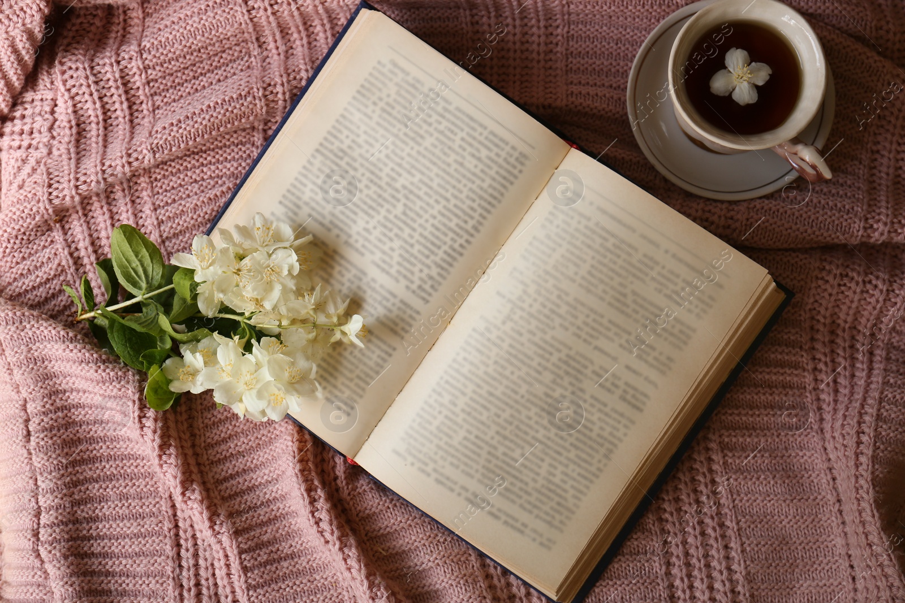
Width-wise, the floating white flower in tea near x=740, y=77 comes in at 1.3 inches.
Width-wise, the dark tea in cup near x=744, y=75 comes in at 2.5 inches.
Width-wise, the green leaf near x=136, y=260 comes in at 1.0 inches.
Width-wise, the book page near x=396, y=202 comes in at 5.8 inches.
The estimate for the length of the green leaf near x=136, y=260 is 1.5 inches.
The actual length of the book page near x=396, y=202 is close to 9.0 inches.
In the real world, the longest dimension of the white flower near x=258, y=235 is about 1.4 inches.
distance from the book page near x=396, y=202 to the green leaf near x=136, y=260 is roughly 5.6 inches
